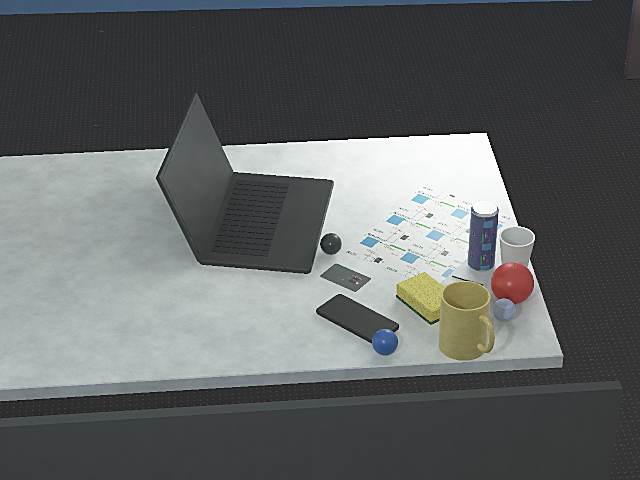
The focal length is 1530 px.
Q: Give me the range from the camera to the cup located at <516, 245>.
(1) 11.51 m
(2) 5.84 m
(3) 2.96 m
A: 3
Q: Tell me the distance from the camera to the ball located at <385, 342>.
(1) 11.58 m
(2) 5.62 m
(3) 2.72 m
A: 3
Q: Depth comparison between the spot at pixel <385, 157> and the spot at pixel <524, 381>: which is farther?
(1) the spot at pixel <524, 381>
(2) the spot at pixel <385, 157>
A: 1
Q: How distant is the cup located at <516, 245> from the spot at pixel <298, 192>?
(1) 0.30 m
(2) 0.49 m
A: 2
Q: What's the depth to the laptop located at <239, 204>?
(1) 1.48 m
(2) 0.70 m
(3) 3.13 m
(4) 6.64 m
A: 3
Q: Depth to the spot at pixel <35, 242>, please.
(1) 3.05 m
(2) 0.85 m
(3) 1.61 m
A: 1
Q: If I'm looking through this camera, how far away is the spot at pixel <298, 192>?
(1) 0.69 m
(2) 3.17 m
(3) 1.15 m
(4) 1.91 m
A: 2
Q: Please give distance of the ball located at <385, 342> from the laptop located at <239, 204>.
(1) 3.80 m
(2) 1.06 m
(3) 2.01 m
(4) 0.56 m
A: 4
